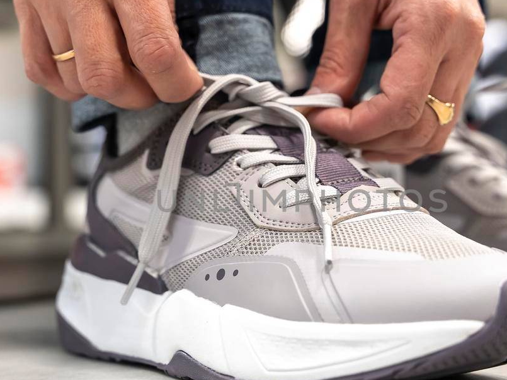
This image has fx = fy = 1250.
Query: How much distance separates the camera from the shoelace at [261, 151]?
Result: Estimated at 0.619 meters.
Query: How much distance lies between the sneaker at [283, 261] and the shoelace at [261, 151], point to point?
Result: 0.062 meters or so.
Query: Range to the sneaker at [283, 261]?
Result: Close to 0.588 meters.
